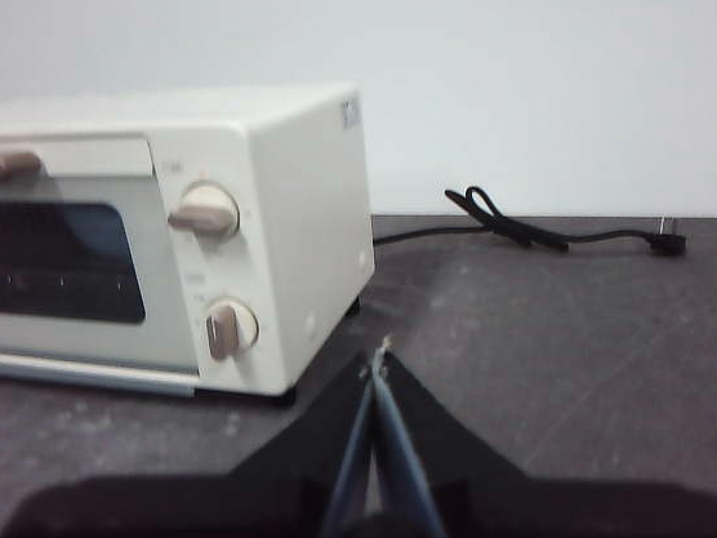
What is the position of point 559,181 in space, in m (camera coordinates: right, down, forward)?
(0.258, -0.113, 0.740)

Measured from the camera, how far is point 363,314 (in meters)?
0.543

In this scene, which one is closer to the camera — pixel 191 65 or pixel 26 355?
pixel 26 355

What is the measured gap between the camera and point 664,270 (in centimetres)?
57.6

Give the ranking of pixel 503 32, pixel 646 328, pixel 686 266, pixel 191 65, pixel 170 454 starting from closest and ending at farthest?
1. pixel 170 454
2. pixel 646 328
3. pixel 686 266
4. pixel 503 32
5. pixel 191 65

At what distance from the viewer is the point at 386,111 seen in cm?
75.3

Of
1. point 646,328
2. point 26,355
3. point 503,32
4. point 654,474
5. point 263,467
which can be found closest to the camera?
point 263,467

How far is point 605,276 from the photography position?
57.3cm

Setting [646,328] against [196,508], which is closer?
[196,508]

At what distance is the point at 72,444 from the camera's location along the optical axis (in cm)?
40.0

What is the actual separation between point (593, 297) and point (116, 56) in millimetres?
688

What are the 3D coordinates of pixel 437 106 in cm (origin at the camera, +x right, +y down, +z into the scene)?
(10.1, -20.8, 73.5)

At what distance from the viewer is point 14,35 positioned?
2.707ft

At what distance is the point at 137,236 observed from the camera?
36.8 centimetres

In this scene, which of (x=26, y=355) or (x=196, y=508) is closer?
(x=196, y=508)

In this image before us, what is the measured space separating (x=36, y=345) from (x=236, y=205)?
0.216 m

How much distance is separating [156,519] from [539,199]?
0.758m

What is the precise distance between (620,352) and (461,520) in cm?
43.0

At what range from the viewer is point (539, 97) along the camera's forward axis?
699 millimetres

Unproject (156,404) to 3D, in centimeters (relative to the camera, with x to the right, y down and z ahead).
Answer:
(-14.8, 9.9, 43.5)

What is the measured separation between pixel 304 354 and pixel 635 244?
0.427m

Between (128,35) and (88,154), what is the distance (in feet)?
1.705

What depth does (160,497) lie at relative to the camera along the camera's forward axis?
5.6 cm
